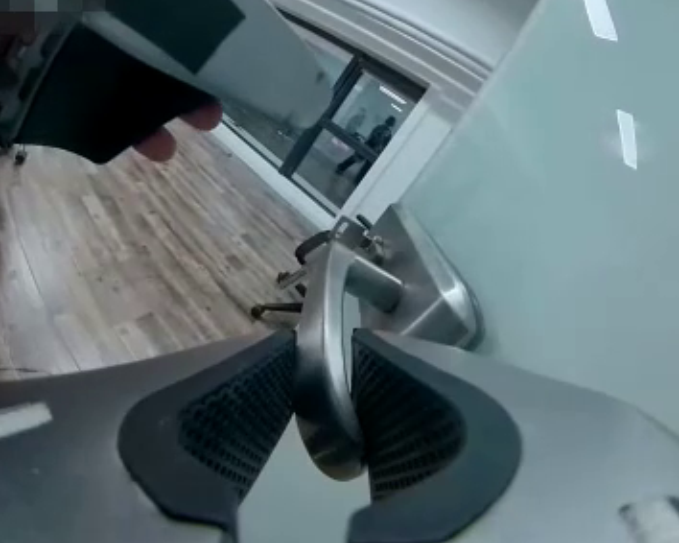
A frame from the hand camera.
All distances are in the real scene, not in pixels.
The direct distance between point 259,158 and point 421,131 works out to 1.46 metres.
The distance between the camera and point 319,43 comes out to 2.24 metres.
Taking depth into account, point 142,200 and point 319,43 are 2.24 metres apart.
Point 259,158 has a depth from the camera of 2.44 metres.
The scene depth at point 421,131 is 2.15 metres.
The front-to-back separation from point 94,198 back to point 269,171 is 1.28 metres.
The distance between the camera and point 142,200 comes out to 1.39 metres.
